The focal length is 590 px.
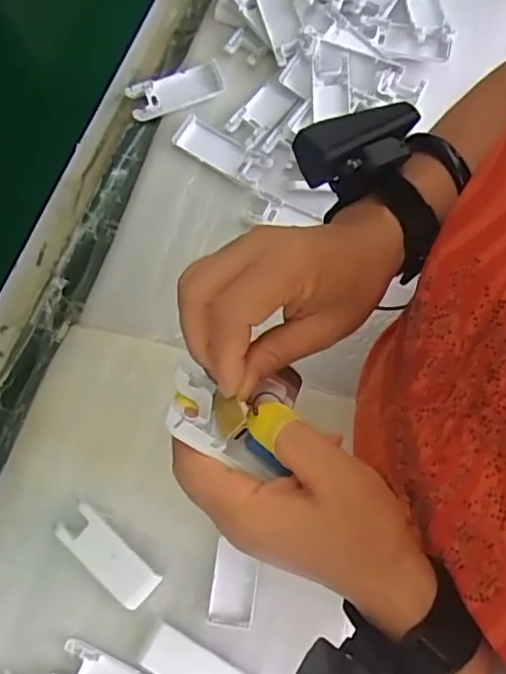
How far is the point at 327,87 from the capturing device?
0.622m

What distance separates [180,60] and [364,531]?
1.894ft

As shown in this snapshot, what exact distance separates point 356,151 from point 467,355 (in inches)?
4.95

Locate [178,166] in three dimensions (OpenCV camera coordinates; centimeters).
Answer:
(-8.0, -18.3, 63.6)

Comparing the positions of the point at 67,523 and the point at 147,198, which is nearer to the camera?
the point at 67,523

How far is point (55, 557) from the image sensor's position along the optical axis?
0.538 metres

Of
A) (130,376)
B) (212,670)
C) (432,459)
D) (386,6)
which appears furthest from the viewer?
(386,6)

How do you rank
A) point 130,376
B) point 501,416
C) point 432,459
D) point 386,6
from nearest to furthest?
point 501,416, point 432,459, point 130,376, point 386,6

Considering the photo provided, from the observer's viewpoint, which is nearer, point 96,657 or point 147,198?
point 96,657

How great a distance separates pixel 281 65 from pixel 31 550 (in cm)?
54.4

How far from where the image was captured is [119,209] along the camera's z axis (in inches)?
24.93

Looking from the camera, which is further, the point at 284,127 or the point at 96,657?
the point at 284,127

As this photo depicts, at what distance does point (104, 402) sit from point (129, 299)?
0.343ft

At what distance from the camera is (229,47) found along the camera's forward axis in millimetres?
649

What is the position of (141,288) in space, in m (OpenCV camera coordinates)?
(-0.112, -0.049, 0.598)

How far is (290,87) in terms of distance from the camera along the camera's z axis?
0.633 meters

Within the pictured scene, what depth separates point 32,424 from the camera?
566mm

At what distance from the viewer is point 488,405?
9.96 inches

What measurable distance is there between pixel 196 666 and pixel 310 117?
0.541m

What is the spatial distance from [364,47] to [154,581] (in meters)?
0.573

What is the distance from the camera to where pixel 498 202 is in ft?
0.881

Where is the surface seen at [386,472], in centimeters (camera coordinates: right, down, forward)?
(7.2, 7.2, 31.4)

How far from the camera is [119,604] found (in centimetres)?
52.4
